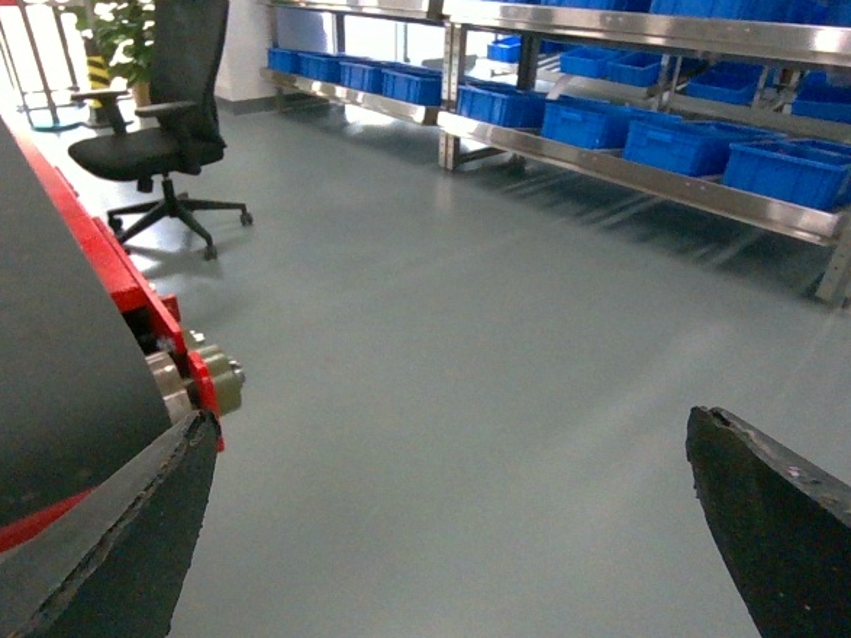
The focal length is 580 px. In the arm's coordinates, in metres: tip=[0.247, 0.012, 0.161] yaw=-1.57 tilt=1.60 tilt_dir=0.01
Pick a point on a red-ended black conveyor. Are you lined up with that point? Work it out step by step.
Red-ended black conveyor: at (44, 399)
Spot straight below the gripper: below the picture
Offset right in the picture ~ -0.283 m
Offset up in the picture ~ 0.272 m
Picture right, in the arm's axes = (cos(yaw), sin(yaw)) = (cos(-1.57), sin(-1.57)) = (0.001, -1.000)
Picture up, in the arm's axes = (-sin(yaw), cos(yaw)) = (1.000, 0.001)
Move = offset right * picture right + offset up * picture up = -0.283 * (0.001, -1.000) + 0.272 * (1.000, 0.001) = (0.272, 0.283) m
Goal = tip + move = (0.247, 0.012) + (0.272, 0.283) = (0.519, 0.295) m
Distance to move = sqrt(0.272**2 + 0.283**2) = 0.393 m
Lined up (within 0.02 m)? 0.393 >= 0.02, so no
